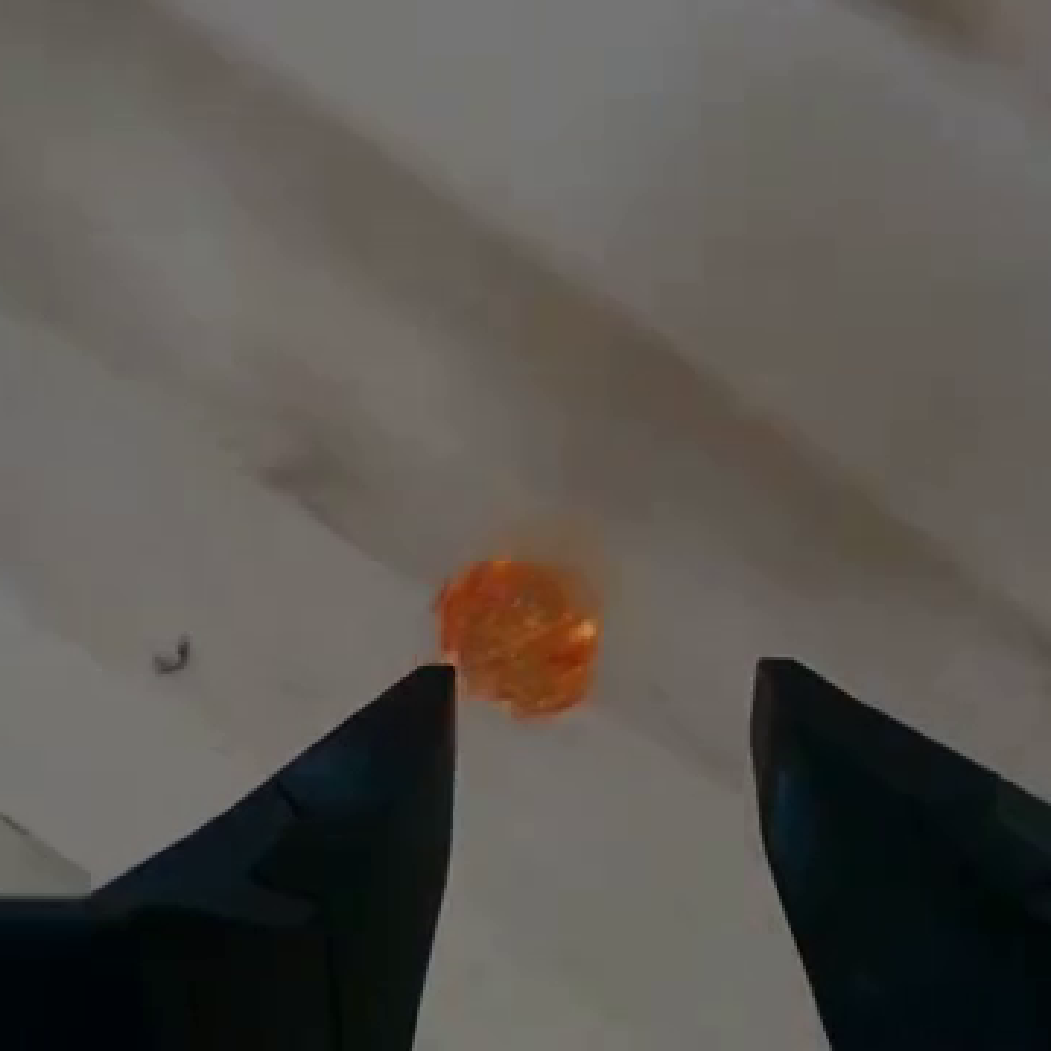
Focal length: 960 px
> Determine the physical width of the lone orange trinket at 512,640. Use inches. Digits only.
0.9
